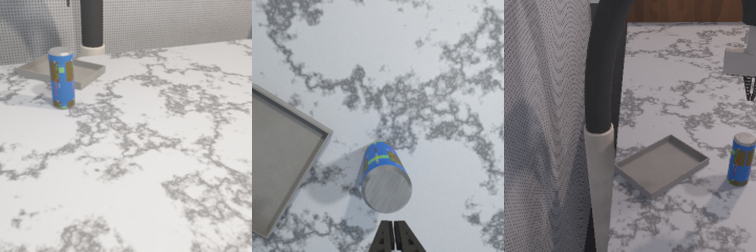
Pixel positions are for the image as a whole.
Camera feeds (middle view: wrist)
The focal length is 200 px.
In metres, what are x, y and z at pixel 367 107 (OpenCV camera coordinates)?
(-0.017, -0.031, 0.323)

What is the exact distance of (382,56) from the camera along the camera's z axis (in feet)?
1.032

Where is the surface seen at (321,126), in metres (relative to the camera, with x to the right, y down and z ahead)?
(-0.089, 0.000, 0.308)

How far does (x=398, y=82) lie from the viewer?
321 mm

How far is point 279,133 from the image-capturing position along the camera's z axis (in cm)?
31.9

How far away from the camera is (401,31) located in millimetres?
311

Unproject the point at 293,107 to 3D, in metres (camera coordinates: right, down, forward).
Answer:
(-0.135, -0.029, 0.312)

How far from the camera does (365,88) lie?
1.049ft

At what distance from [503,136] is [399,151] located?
0.583ft

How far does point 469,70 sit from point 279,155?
1.124 feet

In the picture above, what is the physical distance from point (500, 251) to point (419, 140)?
0.842ft

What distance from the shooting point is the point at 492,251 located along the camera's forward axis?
1.196ft

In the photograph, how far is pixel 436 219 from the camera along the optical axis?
1.156 ft

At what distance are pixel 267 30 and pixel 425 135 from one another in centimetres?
30.1

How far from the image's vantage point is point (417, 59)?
31.8 cm

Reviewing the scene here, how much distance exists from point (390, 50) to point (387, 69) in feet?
0.095

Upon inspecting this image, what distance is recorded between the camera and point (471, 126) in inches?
13.18
